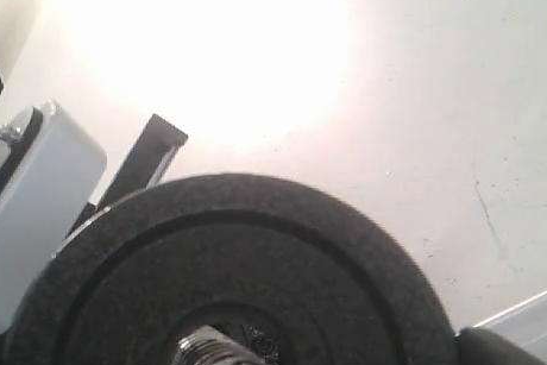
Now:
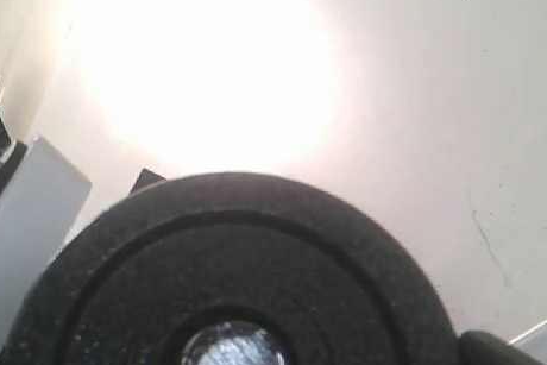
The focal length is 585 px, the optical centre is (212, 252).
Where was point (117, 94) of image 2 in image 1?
[113, 31]
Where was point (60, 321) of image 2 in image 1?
moved
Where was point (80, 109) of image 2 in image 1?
[72, 44]
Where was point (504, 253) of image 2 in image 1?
[503, 226]
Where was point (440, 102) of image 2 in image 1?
[452, 68]
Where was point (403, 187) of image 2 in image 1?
[407, 152]
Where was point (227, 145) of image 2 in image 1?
[228, 95]
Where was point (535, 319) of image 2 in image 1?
[527, 292]
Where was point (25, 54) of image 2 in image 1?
out of view
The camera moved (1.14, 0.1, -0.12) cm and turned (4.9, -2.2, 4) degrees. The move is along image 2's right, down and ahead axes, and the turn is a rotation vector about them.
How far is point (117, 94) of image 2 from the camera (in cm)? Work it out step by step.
In image 1: (113, 31)
Lens distortion: small
With the camera's turn undone = (113, 31) rotated by (-4.9, 2.2, -4) degrees = (125, 94)
Disparity in x = 125 − 117 = 8 px, too small to triangulate
Depth by eye ≈ 72.3 cm
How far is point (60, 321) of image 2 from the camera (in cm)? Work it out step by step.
In image 1: it moved, so can't triangulate
Depth by eye ≈ 9.9 cm
